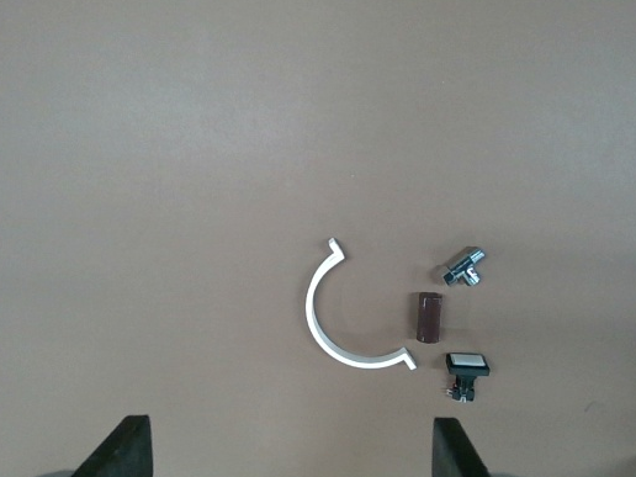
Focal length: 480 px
Report the depth value at point (238, 26). Measure in cm. Number only.
=> 59.5
What's the camera depth reading for point (510, 476) in cm? Number only.
=> 64.5
depth from camera for point (114, 443)
Measure in cm. Number only.
=> 13.0
How far is point (296, 445) from where the picture was taken in cm? Number only.
=> 66.5
What's the depth to point (520, 448) in cm? Number only.
=> 63.8
Give the depth of point (197, 1) relative to the camera. Measure in cm. Number only.
=> 59.5
